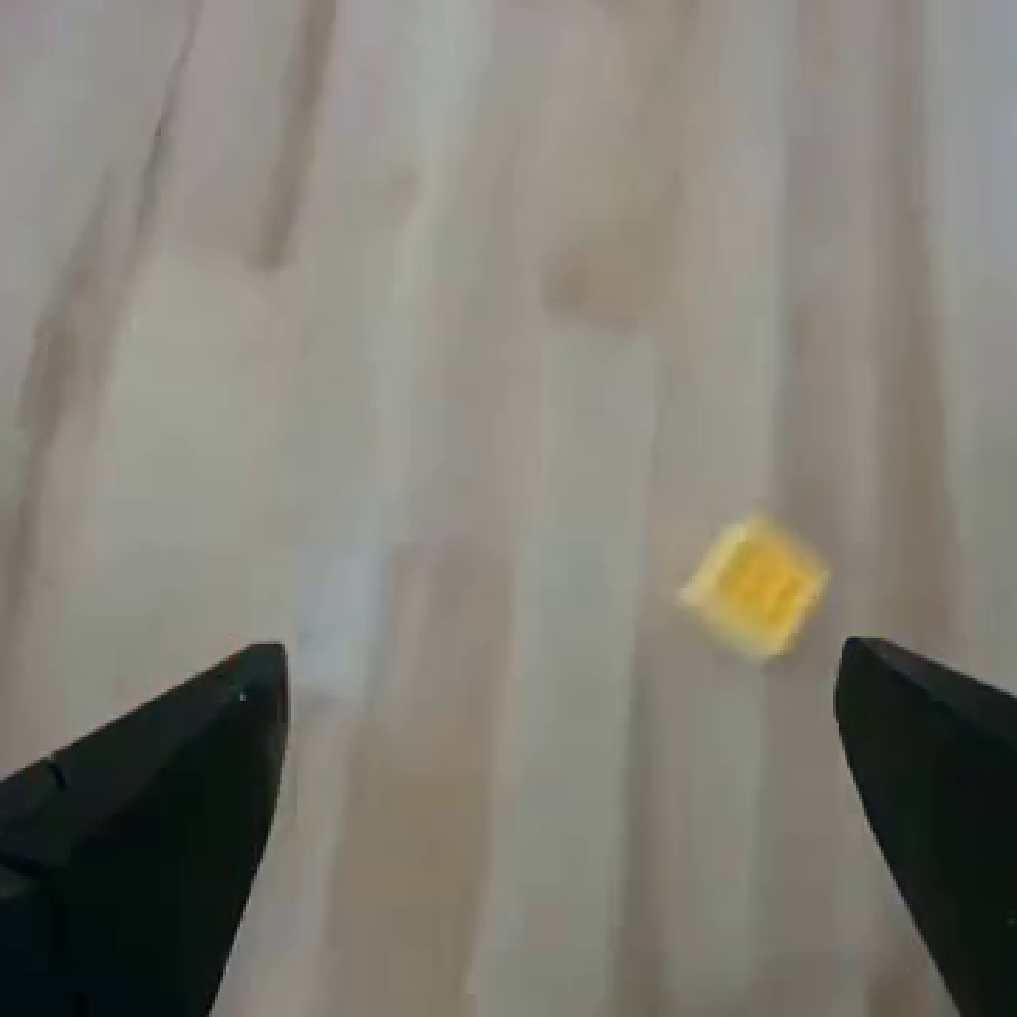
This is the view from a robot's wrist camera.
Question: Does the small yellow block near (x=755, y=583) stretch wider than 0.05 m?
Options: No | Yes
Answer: No

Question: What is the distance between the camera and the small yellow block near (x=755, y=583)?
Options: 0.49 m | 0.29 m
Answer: 0.29 m

